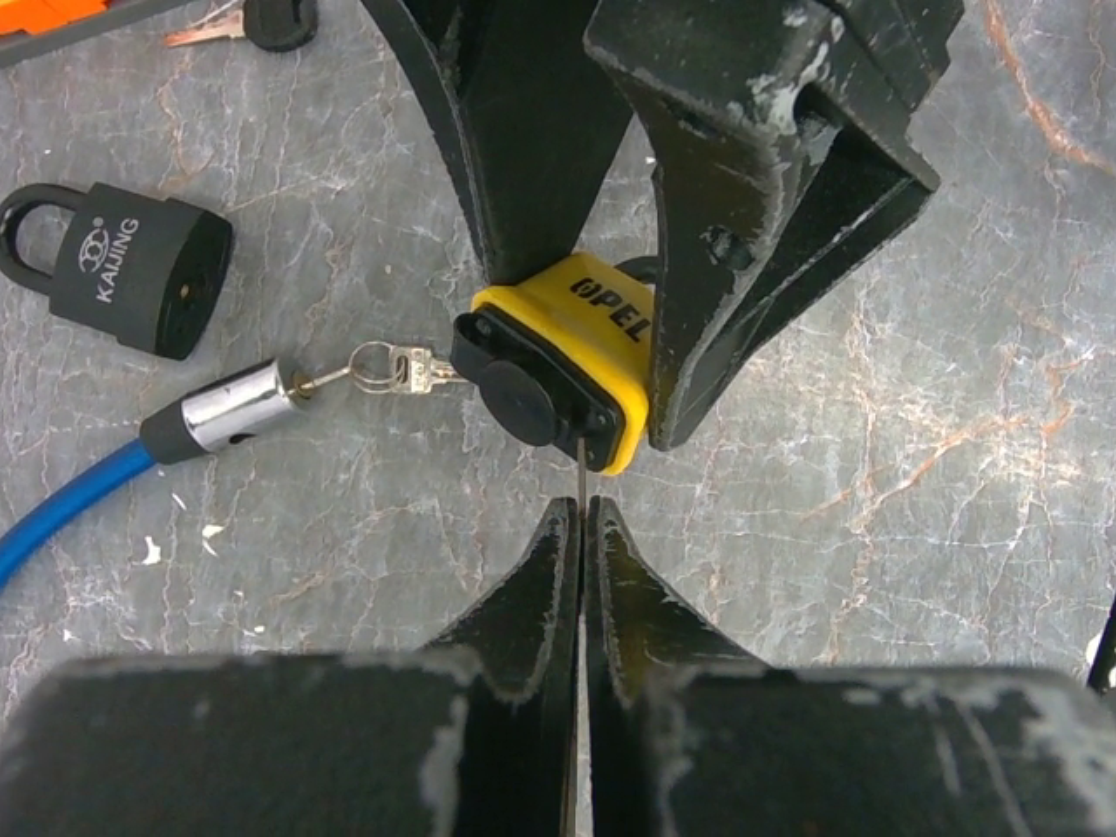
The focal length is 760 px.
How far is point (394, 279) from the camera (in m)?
0.29
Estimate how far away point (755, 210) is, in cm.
9.2
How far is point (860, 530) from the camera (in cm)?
28.1
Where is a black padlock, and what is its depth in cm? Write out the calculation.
Position in the image: (133, 283)
Edge pixels: (83, 323), (127, 193)
Size in the image = sqrt((127 - 83)^2 + (323 - 193)^2) = 137 px
Physical size ≈ 5.0 cm
Depth = focal length * physical size / size in the image = 760 * 5.0 / 137 = 27.7 cm
